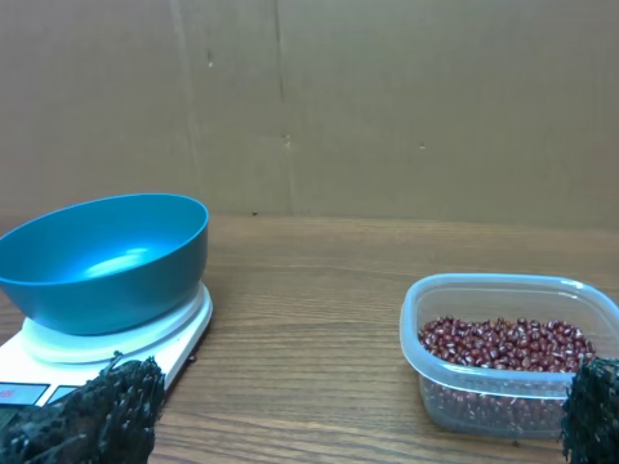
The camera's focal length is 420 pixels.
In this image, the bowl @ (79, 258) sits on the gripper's left.
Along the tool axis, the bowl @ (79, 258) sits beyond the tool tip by 28.1 cm.
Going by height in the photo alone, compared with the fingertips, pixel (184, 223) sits higher.
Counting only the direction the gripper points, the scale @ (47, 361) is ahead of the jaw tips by 17.5 cm.
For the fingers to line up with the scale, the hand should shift 24.9 cm left.
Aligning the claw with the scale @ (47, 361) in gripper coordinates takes 24.9 cm left and 15.4 cm down.
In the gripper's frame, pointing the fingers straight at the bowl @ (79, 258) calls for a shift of 28.3 cm left and 12.1 cm down.
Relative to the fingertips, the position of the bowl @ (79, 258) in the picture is higher.
